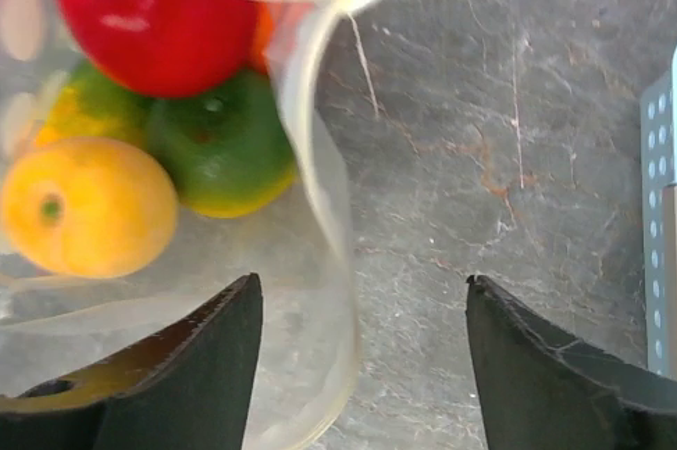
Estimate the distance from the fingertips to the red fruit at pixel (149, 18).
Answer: About 0.126 meters from the red fruit at pixel (149, 18).
